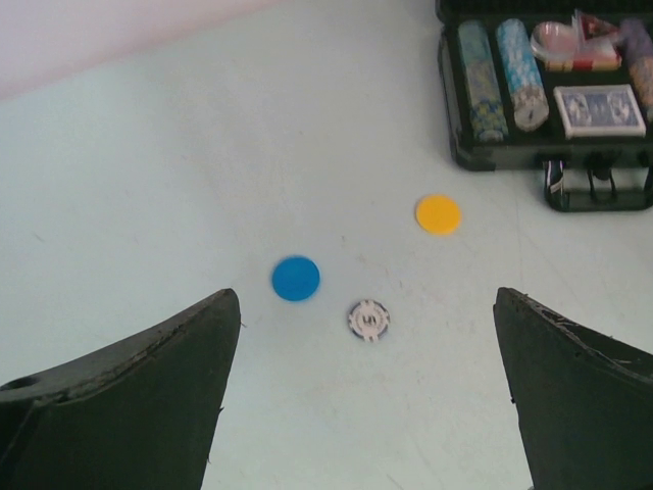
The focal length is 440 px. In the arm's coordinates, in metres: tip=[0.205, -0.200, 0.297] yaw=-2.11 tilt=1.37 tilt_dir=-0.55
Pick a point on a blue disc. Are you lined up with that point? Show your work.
Blue disc: pixel (297, 273)
Spot straight below the gripper: (360, 412)
Gap right in the picture: about -0.067 m
Gap up in the picture: about 0.138 m
Picture right, in the arm's axes = (cos(yaw), sin(yaw)) = (cos(-2.11), sin(-2.11)) = (-0.513, -0.858)
Picture up, in the arm's axes = (-sin(yaw), cos(yaw)) = (0.858, -0.513)
Move = gap right * picture right + gap up * picture up = -0.067 * (-0.513, -0.858) + 0.138 * (0.858, -0.513) = (0.153, -0.013) m
New position = tip + move = (0.205, -0.200) + (0.153, -0.013) = (0.358, -0.213) m
Distance to move = sqrt(0.153^2 + (-0.013)^2) = 0.154 m
Lined up (within 0.02 m)? 0.154 >= 0.02, so no
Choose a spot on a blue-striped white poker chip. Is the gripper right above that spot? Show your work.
Blue-striped white poker chip: pixel (369, 315)
Spot straight below the gripper: (360, 412)
Gap right in the picture: about 0.009 m
Gap up in the picture: about 0.090 m
Picture right, in the arm's axes = (cos(yaw), sin(yaw)) = (cos(-2.11), sin(-2.11)) = (-0.513, -0.858)
Picture up, in the arm's axes = (-sin(yaw), cos(yaw)) = (0.858, -0.513)
Move = gap right * picture right + gap up * picture up = 0.009 * (-0.513, -0.858) + 0.090 * (0.858, -0.513) = (0.073, -0.054) m
New position = tip + move = (0.205, -0.200) + (0.073, -0.054) = (0.278, -0.254) m
Distance to move = sqrt(0.073^2 + (-0.054)^2) = 0.091 m
Lined up (within 0.02 m)? 0.091 >= 0.02, so no
